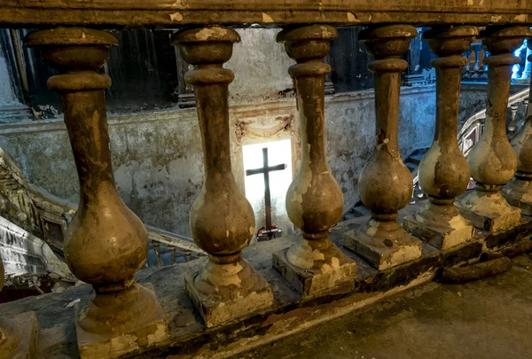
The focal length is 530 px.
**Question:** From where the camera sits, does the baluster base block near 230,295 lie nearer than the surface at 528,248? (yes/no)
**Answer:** yes

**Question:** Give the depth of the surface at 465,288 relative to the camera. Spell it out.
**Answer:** one hundred forty-two centimetres

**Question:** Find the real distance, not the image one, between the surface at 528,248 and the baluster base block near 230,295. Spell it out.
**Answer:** ninety-two centimetres

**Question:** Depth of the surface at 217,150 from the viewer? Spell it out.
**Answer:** one hundred twenty centimetres

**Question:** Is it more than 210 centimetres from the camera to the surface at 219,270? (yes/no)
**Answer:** no

